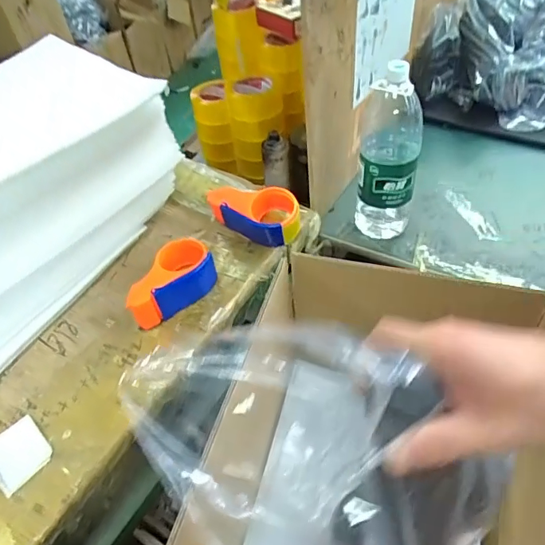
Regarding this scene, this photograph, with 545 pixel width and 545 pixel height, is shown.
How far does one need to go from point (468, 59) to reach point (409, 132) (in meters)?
0.578

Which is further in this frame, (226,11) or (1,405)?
(226,11)

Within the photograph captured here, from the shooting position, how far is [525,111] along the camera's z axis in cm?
120.1

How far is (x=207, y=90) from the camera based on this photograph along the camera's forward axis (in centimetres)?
105.1

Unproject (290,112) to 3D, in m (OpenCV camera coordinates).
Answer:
(0.037, -0.331, 1.004)

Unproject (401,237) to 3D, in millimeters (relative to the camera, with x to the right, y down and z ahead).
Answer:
(252, -69, 949)

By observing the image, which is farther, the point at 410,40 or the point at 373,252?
the point at 410,40

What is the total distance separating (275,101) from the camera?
971 mm

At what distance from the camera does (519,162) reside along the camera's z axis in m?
1.085

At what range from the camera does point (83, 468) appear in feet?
1.944

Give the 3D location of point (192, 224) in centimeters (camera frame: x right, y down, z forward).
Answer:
(-14.7, -8.8, 88.7)

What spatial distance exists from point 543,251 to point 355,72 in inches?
18.92

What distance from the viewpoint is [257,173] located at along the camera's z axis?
41.76 inches

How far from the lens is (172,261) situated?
76.4 cm

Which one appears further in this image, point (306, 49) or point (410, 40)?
point (410, 40)

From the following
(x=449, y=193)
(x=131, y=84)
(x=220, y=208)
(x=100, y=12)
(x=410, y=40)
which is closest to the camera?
(x=131, y=84)

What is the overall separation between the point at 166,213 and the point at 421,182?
54.6 centimetres

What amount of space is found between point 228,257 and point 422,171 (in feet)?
1.674

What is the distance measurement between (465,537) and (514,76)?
3.832 ft

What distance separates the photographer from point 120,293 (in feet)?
2.586

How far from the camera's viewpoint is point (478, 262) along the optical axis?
2.880ft

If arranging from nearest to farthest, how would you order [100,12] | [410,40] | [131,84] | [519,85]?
[131,84], [410,40], [519,85], [100,12]

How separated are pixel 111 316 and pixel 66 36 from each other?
2063 millimetres
